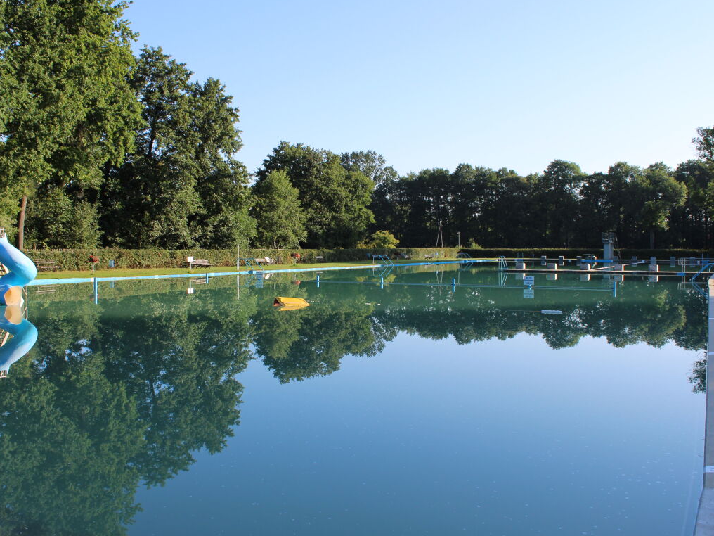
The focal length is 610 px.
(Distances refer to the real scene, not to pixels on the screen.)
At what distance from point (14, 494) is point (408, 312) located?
38.5ft

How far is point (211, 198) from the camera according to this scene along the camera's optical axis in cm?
3688

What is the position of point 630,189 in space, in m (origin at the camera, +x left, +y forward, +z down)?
(-23.62, 53.11, -6.78)

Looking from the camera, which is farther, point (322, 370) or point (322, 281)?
point (322, 281)

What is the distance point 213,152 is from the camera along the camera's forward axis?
121 feet

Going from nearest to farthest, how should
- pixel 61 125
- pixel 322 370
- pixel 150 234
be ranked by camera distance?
1. pixel 322 370
2. pixel 61 125
3. pixel 150 234

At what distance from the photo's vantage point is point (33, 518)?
391cm

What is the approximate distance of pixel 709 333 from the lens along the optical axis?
420 inches

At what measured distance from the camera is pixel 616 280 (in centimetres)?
2740

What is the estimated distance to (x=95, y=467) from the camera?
15.8 ft

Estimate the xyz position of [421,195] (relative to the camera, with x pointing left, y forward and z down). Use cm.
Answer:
(-671, 6390, -760)

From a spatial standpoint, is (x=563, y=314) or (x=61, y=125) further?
(x=61, y=125)

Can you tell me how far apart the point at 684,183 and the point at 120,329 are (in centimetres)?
5391

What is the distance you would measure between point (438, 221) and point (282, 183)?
78.4ft

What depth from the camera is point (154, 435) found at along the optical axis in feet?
18.5

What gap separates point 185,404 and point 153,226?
28.6 m

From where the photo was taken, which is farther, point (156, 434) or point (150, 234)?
point (150, 234)

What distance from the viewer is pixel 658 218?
50883mm

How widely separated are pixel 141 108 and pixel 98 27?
4.21 metres

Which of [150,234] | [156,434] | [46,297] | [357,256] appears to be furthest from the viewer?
[357,256]

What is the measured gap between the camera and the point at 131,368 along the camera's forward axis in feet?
27.5

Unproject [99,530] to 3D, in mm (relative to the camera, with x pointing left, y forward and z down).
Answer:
(1599, 3769, 1629)

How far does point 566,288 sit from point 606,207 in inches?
1425
